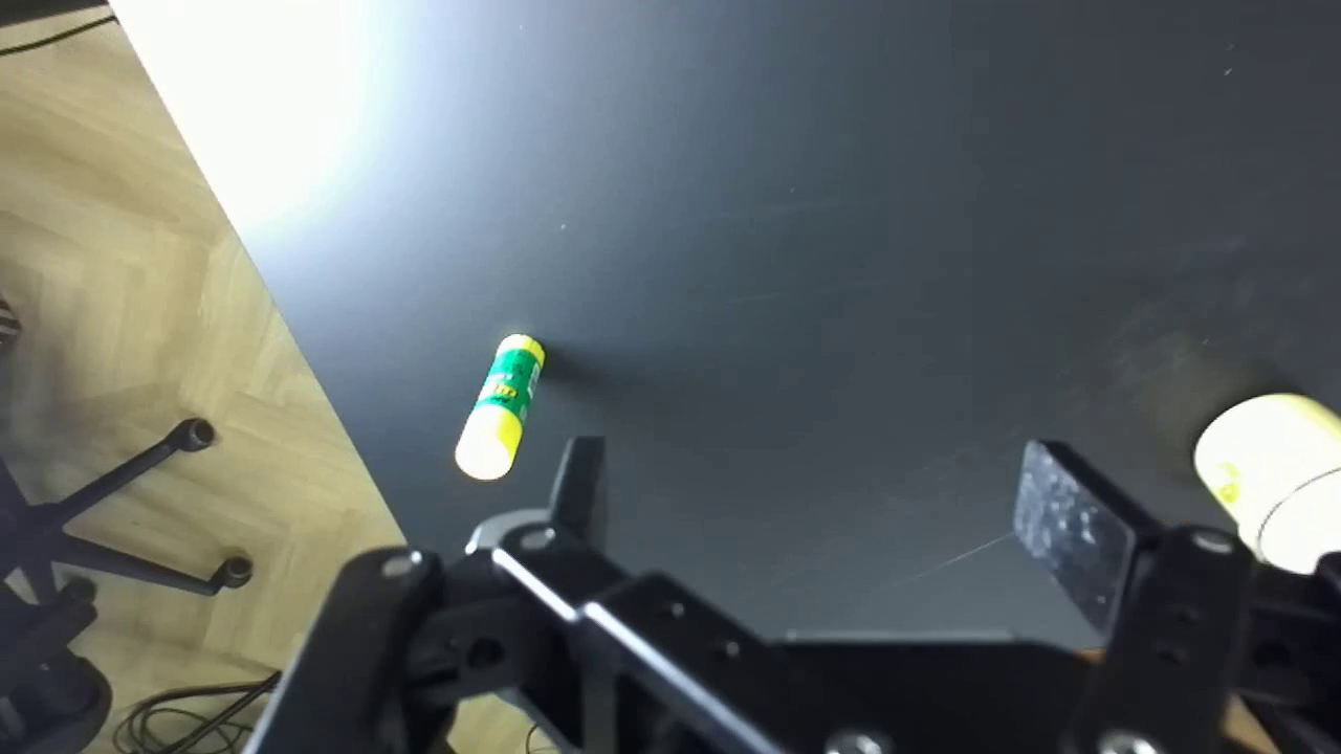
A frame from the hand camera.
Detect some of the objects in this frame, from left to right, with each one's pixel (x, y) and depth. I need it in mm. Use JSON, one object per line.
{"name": "black office chair", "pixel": [33, 538], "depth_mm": 1395}
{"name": "black office chair", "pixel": [52, 701], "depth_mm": 1248}
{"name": "green and yellow glue stick", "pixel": [486, 448], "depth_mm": 417}
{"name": "white cylindrical container", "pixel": [1273, 462], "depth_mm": 483}

